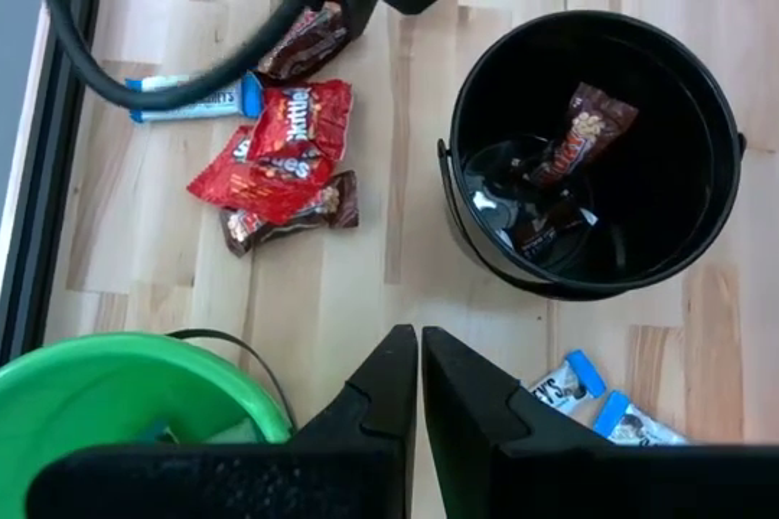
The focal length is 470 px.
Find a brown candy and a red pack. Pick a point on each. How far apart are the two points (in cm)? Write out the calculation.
Brown candy: pixel (331, 209), depth ≈ 31.9 cm
Red pack: pixel (302, 129), depth ≈ 31.6 cm
Gap in the image plane ≈ 5.8 cm
Depth gap = 31.9 - 31.6 = 0.3 cm
Total distance = √(gap in the image plane² + depth gap²) = √(5.8² + 0.3²) = 5.8 cm
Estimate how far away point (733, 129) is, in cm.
23.4
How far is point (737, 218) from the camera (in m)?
0.349
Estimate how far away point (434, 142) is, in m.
0.347
